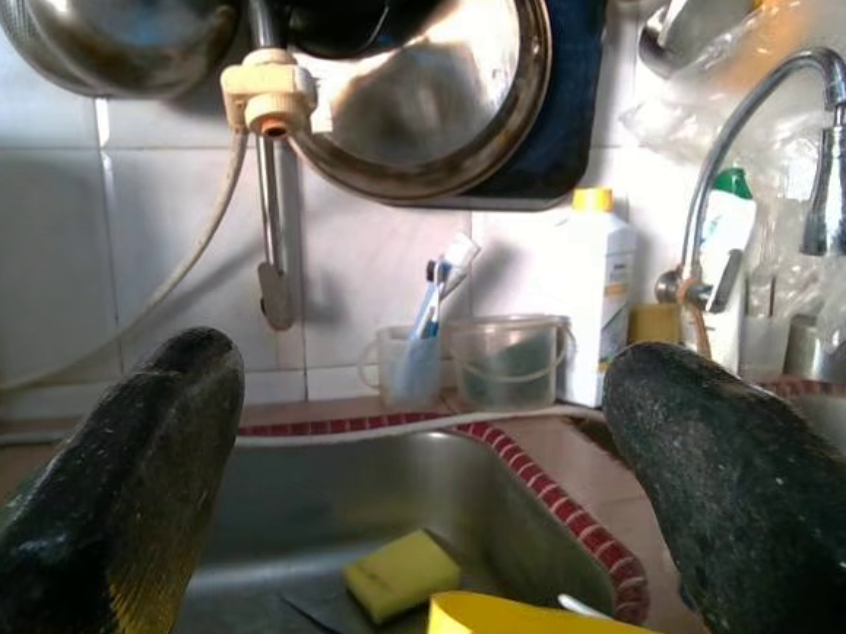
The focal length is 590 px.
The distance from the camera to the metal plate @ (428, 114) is 54.2 cm.
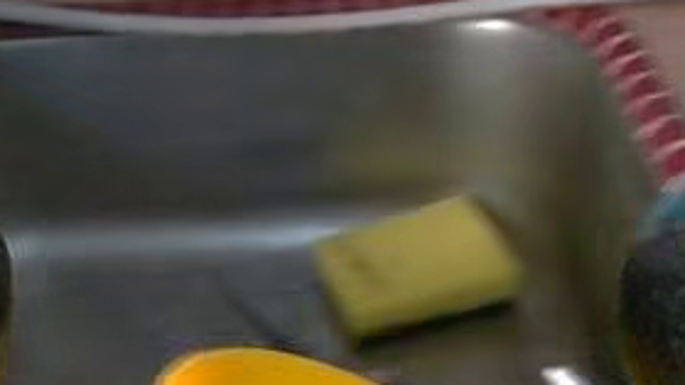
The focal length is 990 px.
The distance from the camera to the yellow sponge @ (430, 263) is 53.0 cm.
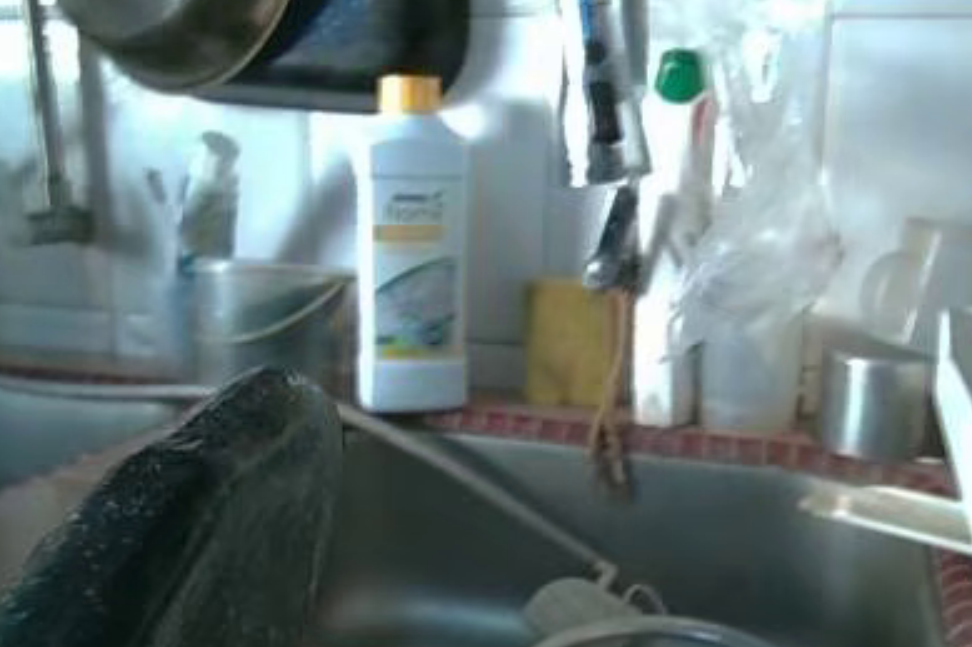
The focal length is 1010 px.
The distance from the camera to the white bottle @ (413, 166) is 65.7 cm.
